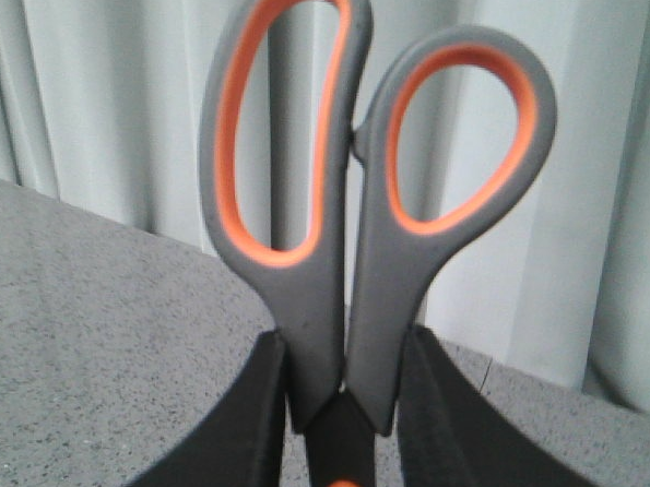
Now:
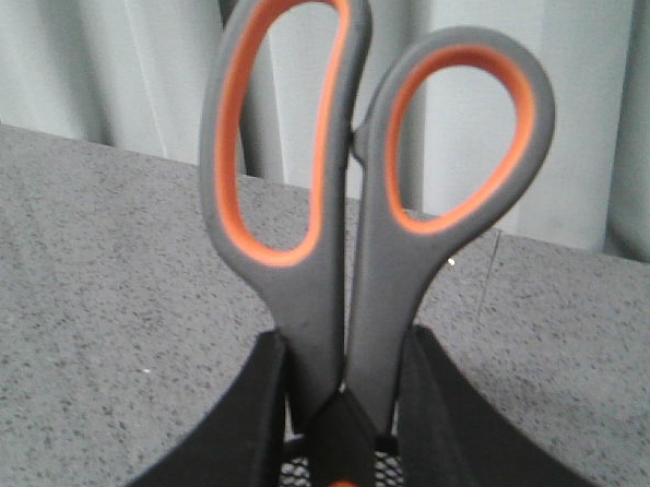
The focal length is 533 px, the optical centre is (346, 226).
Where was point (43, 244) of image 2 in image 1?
[90, 327]
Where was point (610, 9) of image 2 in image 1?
[592, 193]
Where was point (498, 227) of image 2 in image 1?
[490, 354]
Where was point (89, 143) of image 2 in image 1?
[136, 230]
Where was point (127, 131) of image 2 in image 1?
[170, 221]
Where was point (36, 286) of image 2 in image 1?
[82, 369]
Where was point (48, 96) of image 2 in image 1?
[107, 185]
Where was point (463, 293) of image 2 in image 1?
hidden
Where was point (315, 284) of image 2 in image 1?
moved
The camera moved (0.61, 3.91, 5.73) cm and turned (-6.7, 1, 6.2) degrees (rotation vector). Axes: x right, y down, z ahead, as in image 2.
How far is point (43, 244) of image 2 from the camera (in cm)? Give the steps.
Same point in image 1: (90, 327)
Lens distortion: small
Without the rotation = (90, 327) rotated by (6.7, -1, -6.2) degrees = (92, 291)
Shift in x = 92 - 43 = 49 px
Pixels from centre = 92 - 346 = -254 px
Depth = (focal length * move right - pixels from centre * move ahead) / shift = (533 * 0.61 - (-254) * 5.73) / 49 = (325.13 - (-1455.42)) / 49 = 1780.55 / 49 = 36.3 cm
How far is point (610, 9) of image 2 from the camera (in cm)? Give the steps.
Same point in image 1: (592, 193)
Lens distortion: small
Without the rotation = (592, 193) rotated by (6.7, -1, -6.2) degrees = (576, 104)
Shift in y = 104 - 9 = 95 px
Pixels from centre = 104 - 226 = -122 px
Depth = (focal length * move down - pixels from centre * move ahead) / shift = (533 * 3.91 - (-122) * 5.73) / 95 = (2084.03 - (-699.06)) / 95 = 2783.09 / 95 = 29.3 cm
